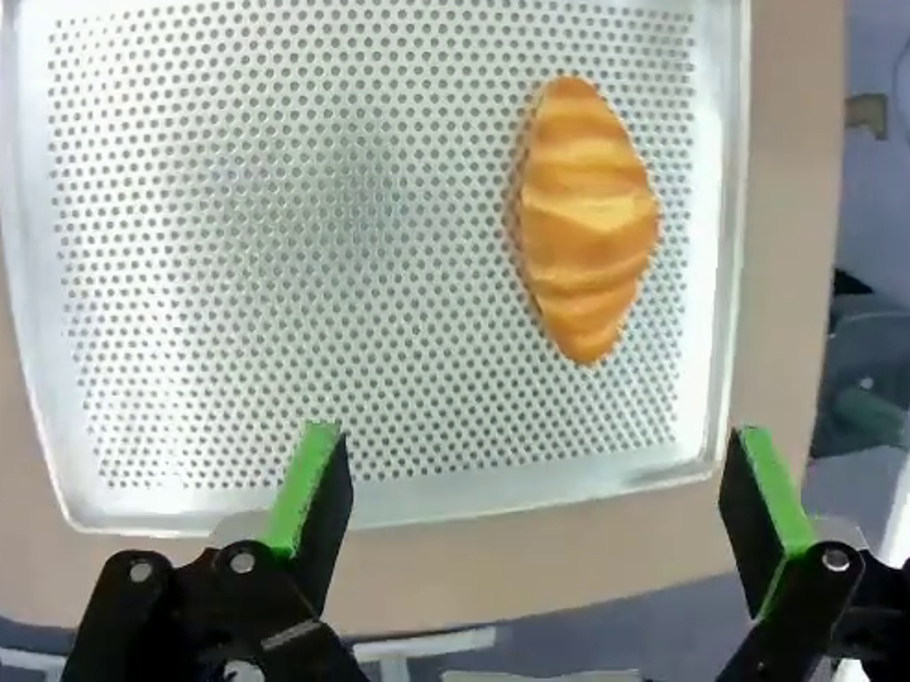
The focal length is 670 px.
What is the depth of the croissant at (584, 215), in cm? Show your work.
Real span ≈ 14.3 cm
Edges: (584, 80), (584, 365)
Span in the image = 365 - 80 = 285 px
Distance from the camera = focal length × real span / span in the image = 670 × 14.3 / 285 = 33.6 cm
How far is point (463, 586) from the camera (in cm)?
38.6
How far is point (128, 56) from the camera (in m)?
0.279
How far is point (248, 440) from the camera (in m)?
0.333
